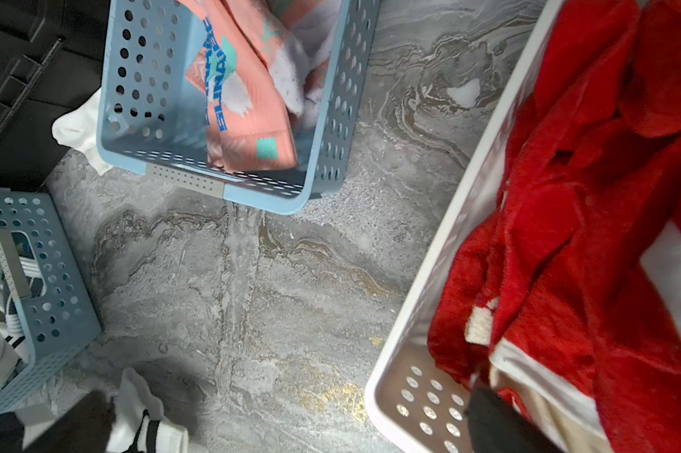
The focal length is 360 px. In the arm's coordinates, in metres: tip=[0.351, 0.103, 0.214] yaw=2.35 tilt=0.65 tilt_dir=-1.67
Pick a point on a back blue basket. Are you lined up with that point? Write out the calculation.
Back blue basket: pixel (152, 128)
Spot straight below the gripper: (413, 283)
Error right in the picture ≈ -0.241 m
Error up in the picture ≈ 0.124 m
Picture right, in the arm's axes = (cos(yaw), sin(yaw)) = (cos(2.35), sin(2.35)) = (-0.703, 0.711)
Picture up, in the arm's axes = (-sin(yaw), cos(yaw)) = (-0.711, -0.703)
Move = error right · picture right + error up · picture up = -0.241 · (-0.703, 0.711) + 0.124 · (-0.711, -0.703) = (0.081, -0.259) m
Goal = tip + move = (0.351, 0.103) + (0.081, -0.259) = (0.432, -0.156) m
Distance to move = √(0.081² + (-0.259)²) = 0.271 m
Lined up (within 0.02 m)? 0.271 ≥ 0.02, so no
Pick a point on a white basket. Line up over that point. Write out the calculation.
White basket: pixel (416, 399)
Spot straight below the gripper: (413, 283)
Error right in the picture ≈ 0.008 m
Error up in the picture ≈ -0.060 m
Picture right, in the arm's axes = (cos(yaw), sin(yaw)) = (cos(2.35), sin(2.35)) = (-0.703, 0.711)
Picture up, in the arm's axes = (-sin(yaw), cos(yaw)) = (-0.711, -0.703)
Move = error right · picture right + error up · picture up = 0.008 · (-0.703, 0.711) + (-0.060) · (-0.711, -0.703) = (0.037, 0.048) m
Goal = tip + move = (0.351, 0.103) + (0.037, 0.048) = (0.388, 0.151) m
Distance to move = √(0.037² + 0.048²) = 0.061 m
Lined up before moving (within 0.02 m)? 0.061 ≥ 0.02, so no
